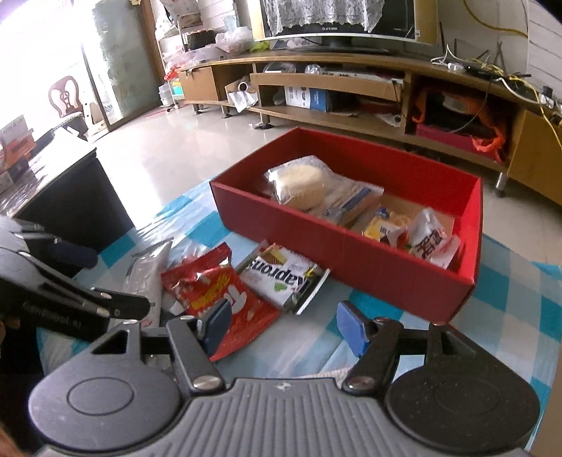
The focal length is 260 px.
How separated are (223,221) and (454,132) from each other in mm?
826

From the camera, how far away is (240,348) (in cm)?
22.2

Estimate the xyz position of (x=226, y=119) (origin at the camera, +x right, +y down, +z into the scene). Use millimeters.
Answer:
(-357, -777, 1474)

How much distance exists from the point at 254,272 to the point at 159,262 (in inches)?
4.22

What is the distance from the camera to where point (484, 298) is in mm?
215

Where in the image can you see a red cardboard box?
(368, 267)

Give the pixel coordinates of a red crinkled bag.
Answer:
[217, 295]

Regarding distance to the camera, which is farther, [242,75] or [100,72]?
[100,72]

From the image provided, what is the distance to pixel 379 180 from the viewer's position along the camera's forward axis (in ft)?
1.149

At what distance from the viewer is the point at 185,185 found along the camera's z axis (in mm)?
997

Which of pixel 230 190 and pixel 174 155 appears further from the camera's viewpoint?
pixel 174 155

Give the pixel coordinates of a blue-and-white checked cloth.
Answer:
[509,309]

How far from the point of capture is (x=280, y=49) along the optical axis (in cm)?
114.9

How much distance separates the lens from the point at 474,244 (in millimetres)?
191

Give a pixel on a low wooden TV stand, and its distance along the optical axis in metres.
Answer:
[351, 91], 0.789 metres

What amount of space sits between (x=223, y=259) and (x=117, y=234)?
0.262 meters

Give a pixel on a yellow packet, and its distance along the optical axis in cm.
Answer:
[381,225], 25.9 cm

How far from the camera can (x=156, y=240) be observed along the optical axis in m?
0.336

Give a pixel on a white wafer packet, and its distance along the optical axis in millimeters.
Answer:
(284, 278), 249 millimeters

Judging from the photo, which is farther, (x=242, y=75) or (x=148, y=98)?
(x=148, y=98)

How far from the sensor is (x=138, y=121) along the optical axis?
2.029 meters

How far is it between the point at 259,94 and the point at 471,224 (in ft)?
3.844

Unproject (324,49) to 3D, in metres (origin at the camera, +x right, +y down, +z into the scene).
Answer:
(0.181, -0.863, 0.913)
